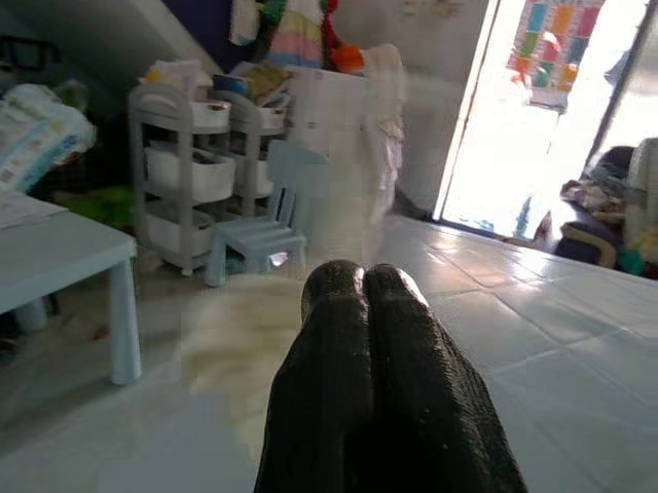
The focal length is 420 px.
(1) When you look at this picture and think about how far things are from the camera, which would you say is nearer, the spot at <575, 452> or the spot at <465, 267>?
Solution: spot at <575, 452>
(2) how far away is the spot at <351, 283> from the camera in this shot
In meters, please. Digits only.
Solution: 0.084
(3) In this picture, how far from the camera is the spot at <63, 478>, in meters? Digits only.
Solution: 0.921
(4) which of the spot at <467, 379> and the spot at <495, 262> does the camera see from farther away
Solution: spot at <495, 262>
